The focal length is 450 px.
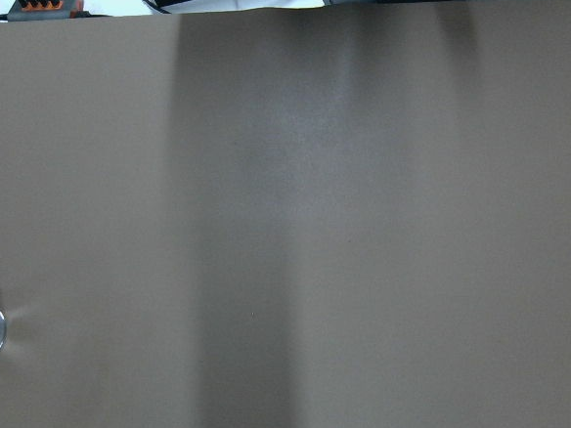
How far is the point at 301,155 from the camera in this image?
0.475 metres

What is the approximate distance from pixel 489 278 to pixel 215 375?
0.282 m

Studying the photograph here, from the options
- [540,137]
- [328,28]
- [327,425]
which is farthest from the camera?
[328,28]

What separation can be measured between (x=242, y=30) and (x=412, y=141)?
0.224 metres

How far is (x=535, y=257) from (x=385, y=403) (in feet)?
0.658

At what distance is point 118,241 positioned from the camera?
0.475 meters

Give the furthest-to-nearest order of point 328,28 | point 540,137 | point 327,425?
1. point 328,28
2. point 540,137
3. point 327,425

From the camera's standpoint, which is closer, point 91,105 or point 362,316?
point 362,316

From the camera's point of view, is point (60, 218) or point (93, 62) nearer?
point (60, 218)

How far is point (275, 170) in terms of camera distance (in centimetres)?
47.5

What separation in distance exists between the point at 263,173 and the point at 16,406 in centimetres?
34.4

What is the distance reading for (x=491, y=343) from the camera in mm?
426

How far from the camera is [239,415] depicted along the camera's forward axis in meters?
0.432

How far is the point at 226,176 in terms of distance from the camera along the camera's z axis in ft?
1.568

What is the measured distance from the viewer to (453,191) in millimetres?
455

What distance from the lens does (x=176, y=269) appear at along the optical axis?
0.464 metres

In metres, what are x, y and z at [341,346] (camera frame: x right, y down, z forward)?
(0.054, 0.128, 0.436)

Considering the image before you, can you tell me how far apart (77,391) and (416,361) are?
0.334m

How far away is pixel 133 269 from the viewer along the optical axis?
0.467m

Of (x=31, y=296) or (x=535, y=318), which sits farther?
(x=31, y=296)

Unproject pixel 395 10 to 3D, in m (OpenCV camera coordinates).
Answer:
(0.120, -0.223, 0.495)

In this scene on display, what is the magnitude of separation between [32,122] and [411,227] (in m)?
0.431

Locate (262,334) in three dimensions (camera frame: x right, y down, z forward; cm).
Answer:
(-2.3, 11.9, 44.4)
